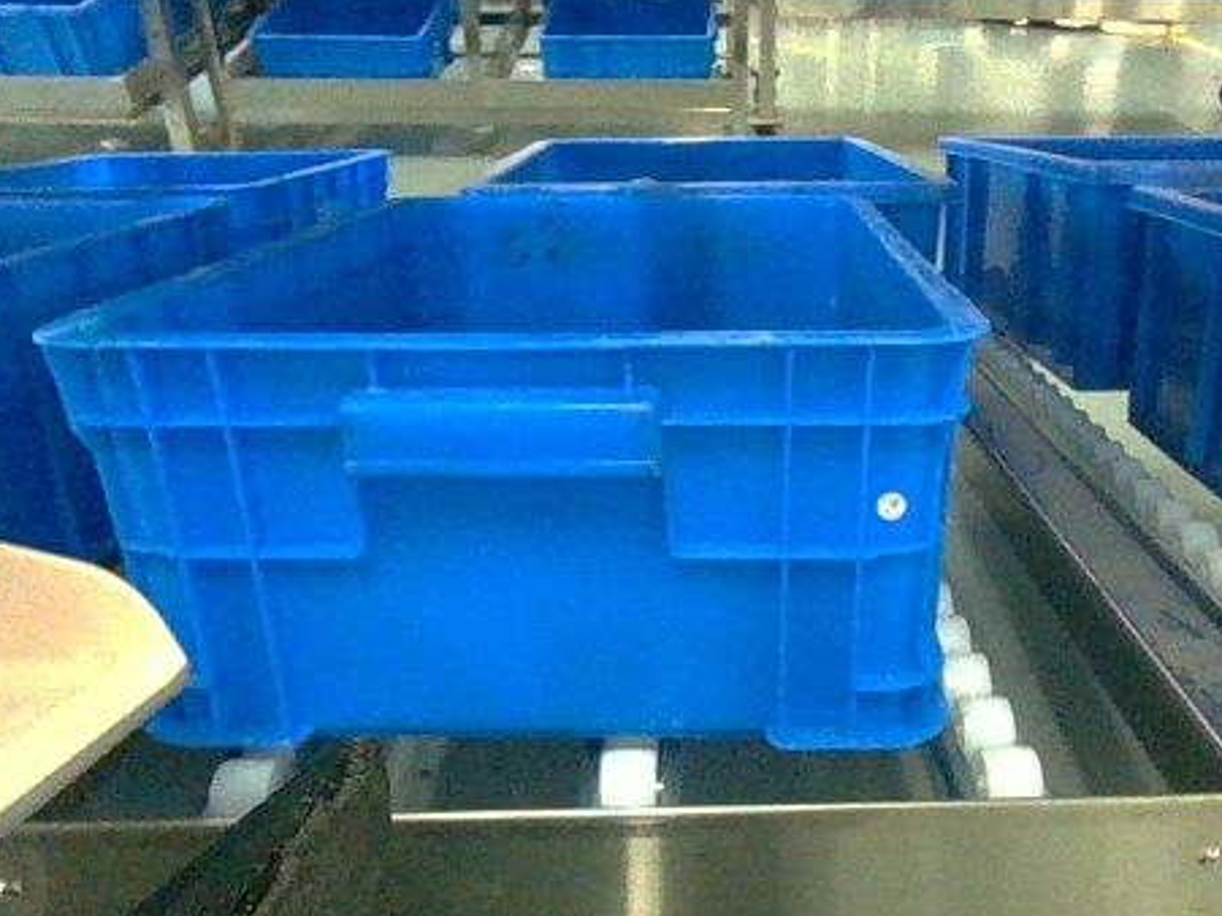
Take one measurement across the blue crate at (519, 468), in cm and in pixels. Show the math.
Real size ≈ 29.6 cm
Opposite edges: (100, 467), (946, 471)
Apparent size = sqrt((946 - 100)^2 + (471 - 467)^2) = 846 px
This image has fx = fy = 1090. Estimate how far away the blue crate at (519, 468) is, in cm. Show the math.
Distance from the camera = focal length * real size / apparent size = 1090 * 29.6 / 846 = 38.1 cm
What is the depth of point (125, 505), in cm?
38.5
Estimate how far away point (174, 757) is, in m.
0.453
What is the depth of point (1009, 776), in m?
0.416
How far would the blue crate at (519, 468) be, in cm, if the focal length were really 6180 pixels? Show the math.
Distance from the camera = focal length * real size / apparent size = 6180 * 29.6 / 846 = 216.2 cm
